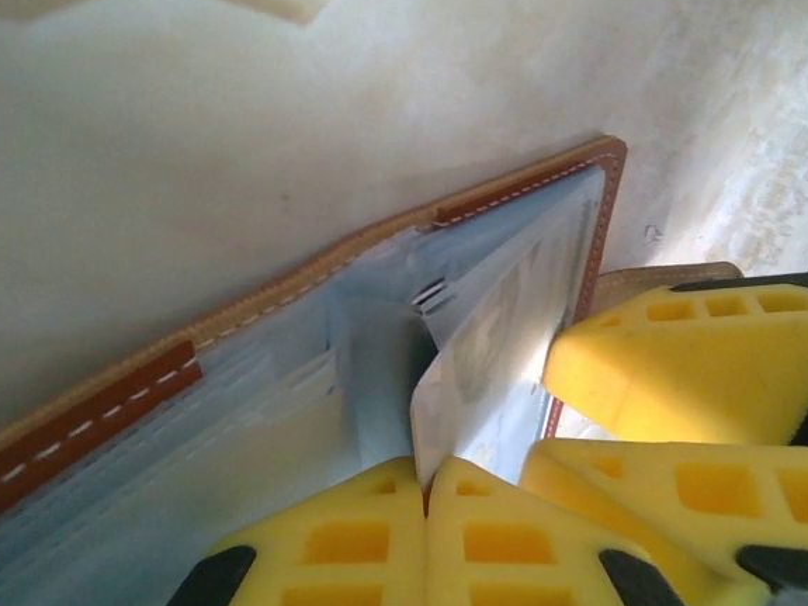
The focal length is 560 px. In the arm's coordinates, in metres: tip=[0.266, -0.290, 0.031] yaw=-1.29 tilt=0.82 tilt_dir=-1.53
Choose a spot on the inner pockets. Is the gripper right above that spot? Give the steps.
Inner pockets: at (250, 425)
Going straight down, the gripper lands at: (385, 453)
Gap right in the image ≈ -0.021 m
Gap up in the image ≈ 0.022 m
Image right, in the arm's axes = (cos(yaw), sin(yaw)) = (cos(-1.29), sin(-1.29)) = (0.277, -0.961)
Image up, in the arm's axes = (-sin(yaw), cos(yaw)) = (0.961, 0.277)
Move = gap right × image right + gap up × image up = -0.021 × (0.277, -0.961) + 0.022 × (0.961, 0.277) = (0.015, 0.026) m
Goal = tip + move = (0.266, -0.290) + (0.015, 0.026) = (0.281, -0.264) m
Length of the move = √(0.015² + 0.026²) = 0.030 m
Lined up (within 0.02 m)? 0.030 ≥ 0.02, so no
